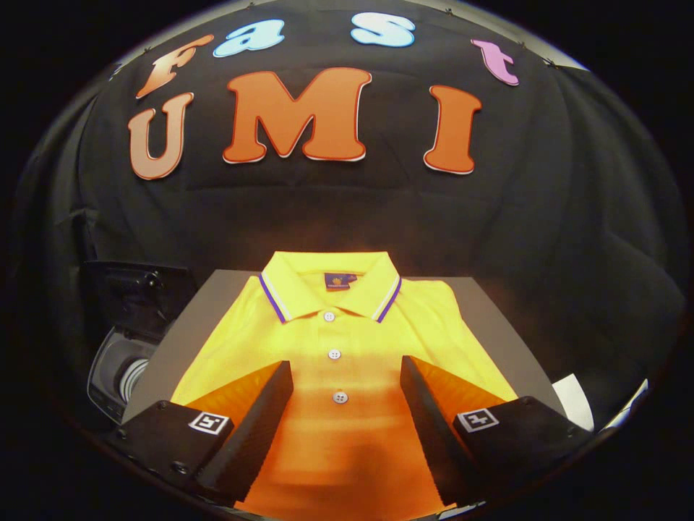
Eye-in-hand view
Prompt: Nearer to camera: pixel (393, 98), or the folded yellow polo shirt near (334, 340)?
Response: The closer one is the folded yellow polo shirt near (334, 340).

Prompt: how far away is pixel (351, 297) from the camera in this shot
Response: Roughly 25.4 cm.

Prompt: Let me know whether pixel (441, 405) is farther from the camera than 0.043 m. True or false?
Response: True

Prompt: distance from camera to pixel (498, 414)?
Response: Depth: 6.0 cm.

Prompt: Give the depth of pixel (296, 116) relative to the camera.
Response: Around 50.5 cm.

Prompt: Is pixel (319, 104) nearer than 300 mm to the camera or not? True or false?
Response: False

